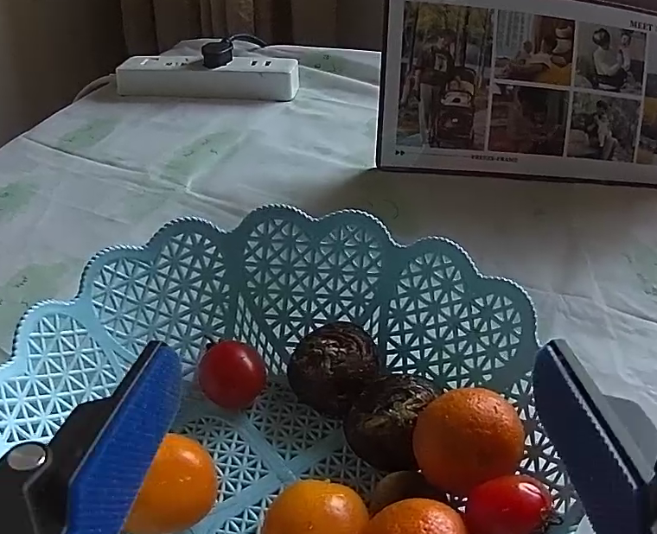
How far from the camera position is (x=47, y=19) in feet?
2.218

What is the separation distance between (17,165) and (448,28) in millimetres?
365

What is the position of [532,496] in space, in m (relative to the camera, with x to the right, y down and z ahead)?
(0.061, 0.072, 0.143)

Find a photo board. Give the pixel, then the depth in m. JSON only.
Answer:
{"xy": [549, 84], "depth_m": 0.357}

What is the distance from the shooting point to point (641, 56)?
341 millimetres

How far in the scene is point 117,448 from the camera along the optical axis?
0.283ft

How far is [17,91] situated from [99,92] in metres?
0.304

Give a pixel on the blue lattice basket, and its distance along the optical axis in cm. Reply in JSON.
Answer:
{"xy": [324, 265], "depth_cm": 25.1}

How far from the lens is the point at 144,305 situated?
0.230m

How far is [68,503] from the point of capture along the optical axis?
70mm

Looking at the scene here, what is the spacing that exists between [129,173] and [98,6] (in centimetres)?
56.2

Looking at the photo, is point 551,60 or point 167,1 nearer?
point 551,60

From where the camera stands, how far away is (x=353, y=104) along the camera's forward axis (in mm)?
481

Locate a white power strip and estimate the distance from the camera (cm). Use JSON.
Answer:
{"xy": [207, 77], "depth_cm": 47.8}

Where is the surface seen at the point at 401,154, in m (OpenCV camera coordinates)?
(0.054, -0.083, 0.385)

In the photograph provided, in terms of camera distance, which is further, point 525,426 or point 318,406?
point 318,406

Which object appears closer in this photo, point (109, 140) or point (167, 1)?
point (109, 140)

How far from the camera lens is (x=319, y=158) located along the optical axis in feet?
1.323

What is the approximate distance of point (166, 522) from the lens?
16.3 cm

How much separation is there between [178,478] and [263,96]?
393 mm
